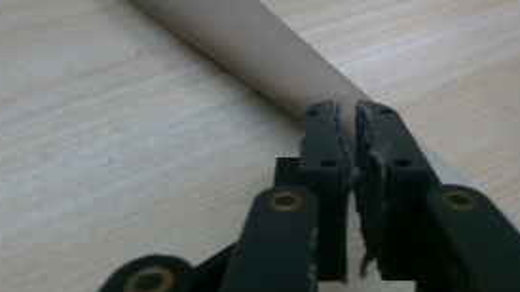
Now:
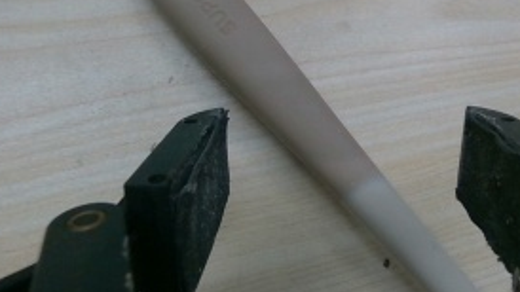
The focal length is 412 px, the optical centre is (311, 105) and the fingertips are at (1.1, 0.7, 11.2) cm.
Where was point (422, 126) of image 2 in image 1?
[420, 63]
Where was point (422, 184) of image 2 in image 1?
[433, 124]
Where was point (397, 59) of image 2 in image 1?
[380, 1]
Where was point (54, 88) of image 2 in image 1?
[4, 78]
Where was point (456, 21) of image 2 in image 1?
out of view
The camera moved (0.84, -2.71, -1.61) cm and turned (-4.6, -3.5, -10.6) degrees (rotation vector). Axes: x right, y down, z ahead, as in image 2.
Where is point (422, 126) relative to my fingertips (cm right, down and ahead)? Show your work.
Match in image 1: (420, 63)
Lens distortion: small
With the camera's turn undone = (420, 63) rotated by (4.6, 3.5, 10.6) degrees = (458, 52)
Shift in y = 52 - 126 = -74 px
Pixels from centre = 52 - 105 = -53 px
Depth = (focal length × move down - pixels from centre × move ahead) / shift = (412 × (-2.71) - (-53) × (-1.61)) / (-74) = (-1116.52 - 85.33) / (-74) = -1201.85 / (-74) = 16.2 cm
Right of the camera = (x - centre x) × depth / focal length = (422 - 311) × 16.2 / 412 = 4.4 cm
Down from the camera = (y - centre y) × depth / focal length = (126 - 105) × 16.2 / 412 = 0.8 cm
From the fingertips = (right, down, depth) - fingertips = (4.4, 0.8, 16.2) - (1.1, 0.7, 11.2) = (3.3, 0.1, 5.0) cm
Would closing now pinch that exact spot? no
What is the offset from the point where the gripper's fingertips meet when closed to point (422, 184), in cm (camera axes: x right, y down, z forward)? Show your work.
Match in image 1: (433, 124)
Lens distortion: small
With the camera's turn undone = (433, 124) rotated by (4.6, 3.5, 10.6) degrees = (458, 116)
Shift in y = 116 - 184 = -68 px
Pixels from centre = 116 - 105 = 11 px
Depth = (focal length × move down - pixels from centre × move ahead) / shift = (412 × (-2.71) - 11 × (-1.61)) / (-68) = (-1116.52 - (-17.71)) / (-68) = -1098.81 / (-68) = 16.2 cm
Right of the camera = (x - centre x) × depth / focal length = (422 - 311) × 16.2 / 412 = 4.4 cm
Down from the camera = (y - centre y) × depth / focal length = (184 - 105) × 16.2 / 412 = 3.1 cm
From the fingertips = (right, down, depth) - fingertips = (4.4, 3.1, 16.2) - (1.1, 0.7, 11.2) = (3.3, 2.4, 5.0) cm
Would closing now pinch that exact spot? no
